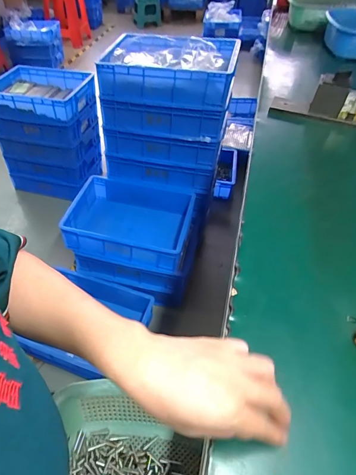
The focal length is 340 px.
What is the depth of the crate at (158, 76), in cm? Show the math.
Endpoints: (95, 64), (235, 72)
Actual span ~ 44.8 cm
Apparent span = sqrt((235 - 95)**2 + (72 - 64)**2) = 140 px
Depth = focal length * actual span / apparent span = 340 * 44.8 / 140 = 108.8 cm
